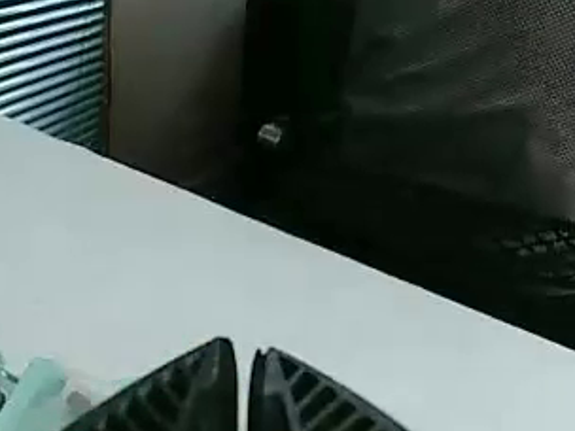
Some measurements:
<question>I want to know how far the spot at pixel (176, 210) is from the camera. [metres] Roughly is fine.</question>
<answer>0.63</answer>
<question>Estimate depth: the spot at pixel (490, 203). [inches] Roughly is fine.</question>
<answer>40</answer>
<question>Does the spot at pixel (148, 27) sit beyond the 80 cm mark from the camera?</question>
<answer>yes</answer>
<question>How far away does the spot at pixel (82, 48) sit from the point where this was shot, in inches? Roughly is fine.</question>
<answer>54</answer>
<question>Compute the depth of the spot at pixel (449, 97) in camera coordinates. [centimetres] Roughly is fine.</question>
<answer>100</answer>
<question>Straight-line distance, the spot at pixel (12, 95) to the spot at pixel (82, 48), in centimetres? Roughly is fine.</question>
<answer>15</answer>
